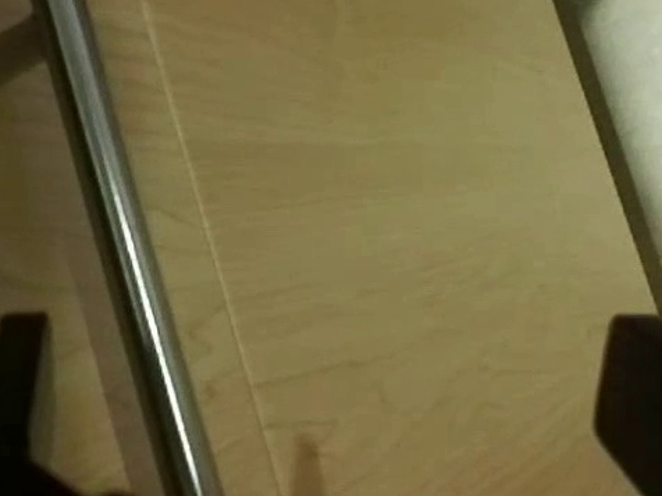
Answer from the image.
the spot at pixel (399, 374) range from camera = 370 millimetres
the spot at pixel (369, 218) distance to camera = 390 millimetres
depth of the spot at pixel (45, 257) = 222 millimetres
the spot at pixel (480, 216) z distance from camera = 506 millimetres
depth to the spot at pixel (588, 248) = 672 millimetres
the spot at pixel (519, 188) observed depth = 578 millimetres
